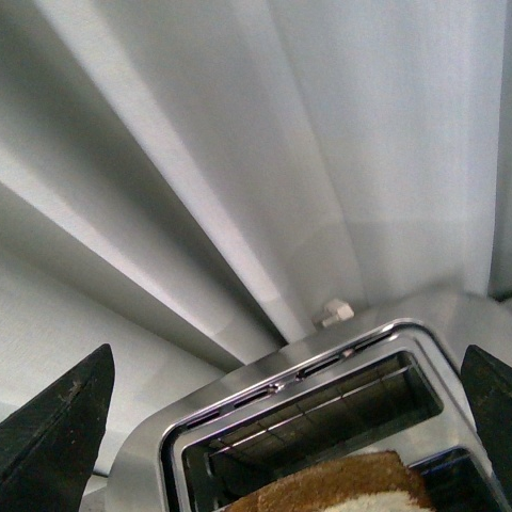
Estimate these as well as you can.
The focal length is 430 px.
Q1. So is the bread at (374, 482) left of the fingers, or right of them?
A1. Right.

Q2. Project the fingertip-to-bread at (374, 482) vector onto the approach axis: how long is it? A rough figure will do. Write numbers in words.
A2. Twenty-four millimetres.

